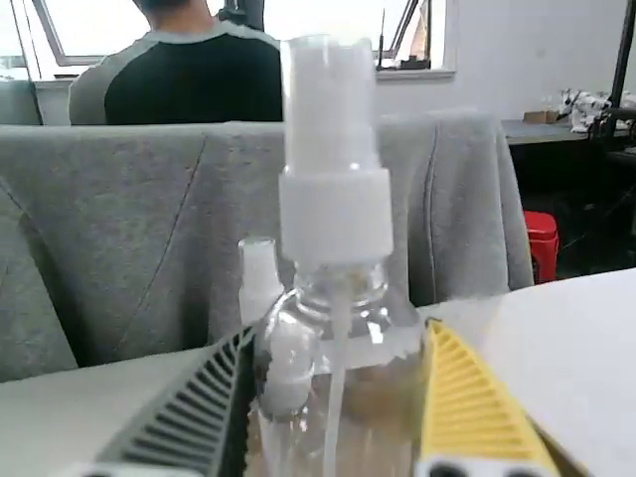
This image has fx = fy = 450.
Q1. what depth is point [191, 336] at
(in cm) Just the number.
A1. 42.5

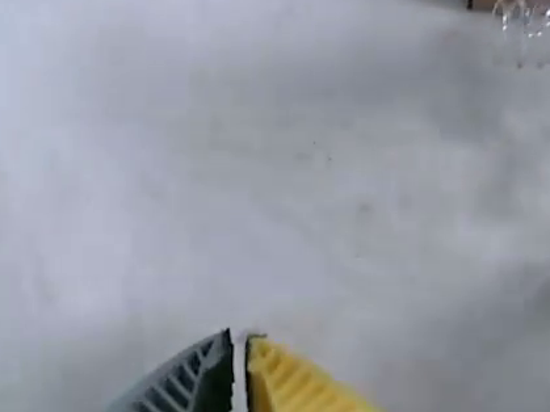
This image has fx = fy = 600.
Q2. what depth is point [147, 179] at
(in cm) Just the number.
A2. 18.3

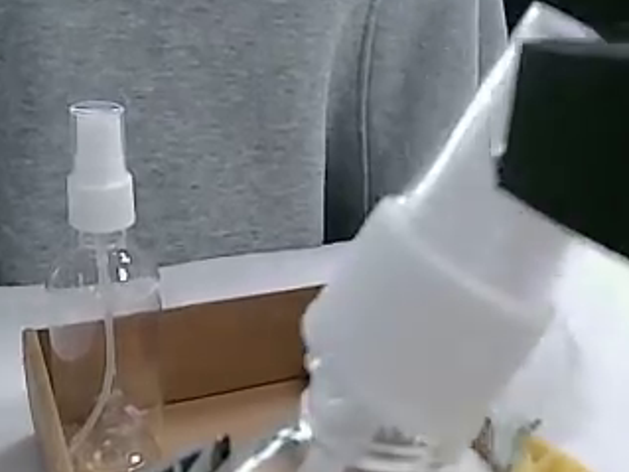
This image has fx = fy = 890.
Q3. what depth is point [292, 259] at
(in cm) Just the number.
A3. 54.4

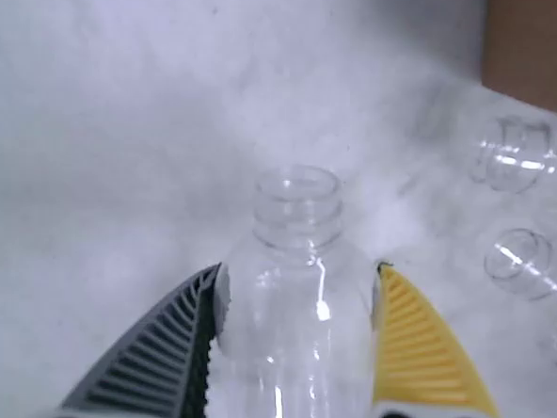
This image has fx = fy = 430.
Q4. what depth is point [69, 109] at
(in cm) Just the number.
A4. 12.9

